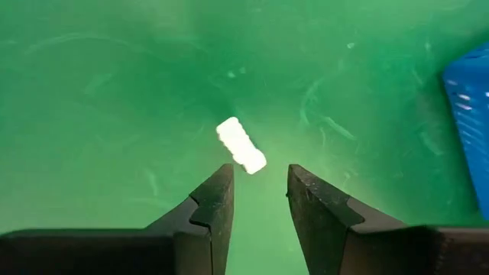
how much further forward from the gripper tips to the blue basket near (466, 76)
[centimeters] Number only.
2.8

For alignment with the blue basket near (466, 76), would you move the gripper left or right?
right

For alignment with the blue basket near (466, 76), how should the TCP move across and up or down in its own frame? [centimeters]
right by 9.8, up by 4.1

